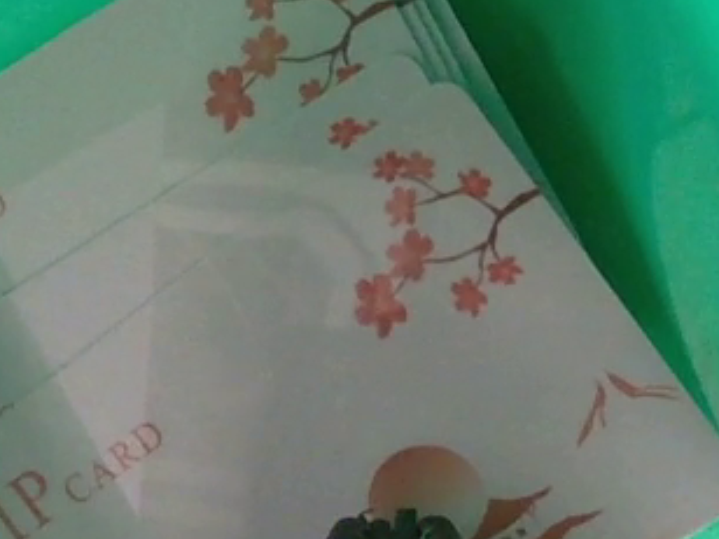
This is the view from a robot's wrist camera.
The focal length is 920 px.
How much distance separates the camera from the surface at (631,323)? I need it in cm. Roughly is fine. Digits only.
9
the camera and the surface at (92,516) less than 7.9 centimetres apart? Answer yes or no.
No
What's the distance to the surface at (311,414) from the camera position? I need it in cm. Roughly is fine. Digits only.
10
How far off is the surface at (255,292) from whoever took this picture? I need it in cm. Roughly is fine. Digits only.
10
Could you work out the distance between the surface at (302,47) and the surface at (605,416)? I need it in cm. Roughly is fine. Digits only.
5
